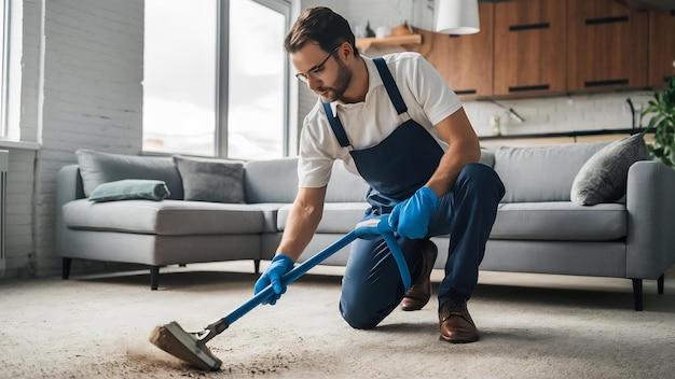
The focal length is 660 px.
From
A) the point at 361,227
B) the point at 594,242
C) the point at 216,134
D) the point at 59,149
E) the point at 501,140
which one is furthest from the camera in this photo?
the point at 501,140

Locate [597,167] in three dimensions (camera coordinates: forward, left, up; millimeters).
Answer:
(2658, -1049, 89)

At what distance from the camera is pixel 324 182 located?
1.94 m

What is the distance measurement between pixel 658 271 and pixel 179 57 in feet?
12.2

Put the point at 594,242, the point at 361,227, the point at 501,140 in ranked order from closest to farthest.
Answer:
the point at 361,227
the point at 594,242
the point at 501,140

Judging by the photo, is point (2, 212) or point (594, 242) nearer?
point (594, 242)

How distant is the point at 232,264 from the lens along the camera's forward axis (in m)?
4.53

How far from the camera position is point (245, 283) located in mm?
3322

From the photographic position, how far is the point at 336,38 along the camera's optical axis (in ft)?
5.80

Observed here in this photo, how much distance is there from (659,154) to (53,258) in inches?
158

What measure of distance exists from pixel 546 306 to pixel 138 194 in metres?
1.93

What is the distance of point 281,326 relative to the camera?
80.8 inches

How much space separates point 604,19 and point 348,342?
199 inches

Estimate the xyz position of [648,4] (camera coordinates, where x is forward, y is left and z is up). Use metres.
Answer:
(5.55, -2.62, 1.56)

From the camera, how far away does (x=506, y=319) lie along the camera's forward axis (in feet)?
7.13

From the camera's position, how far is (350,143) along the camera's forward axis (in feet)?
6.47

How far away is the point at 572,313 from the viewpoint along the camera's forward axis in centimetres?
232

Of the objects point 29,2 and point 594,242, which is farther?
point 29,2

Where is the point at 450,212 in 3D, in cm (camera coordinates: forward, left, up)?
(191, -33, -7)

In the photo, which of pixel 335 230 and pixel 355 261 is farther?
pixel 335 230

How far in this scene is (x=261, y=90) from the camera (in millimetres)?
5879

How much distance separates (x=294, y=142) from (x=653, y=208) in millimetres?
4032

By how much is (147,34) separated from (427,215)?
3618mm
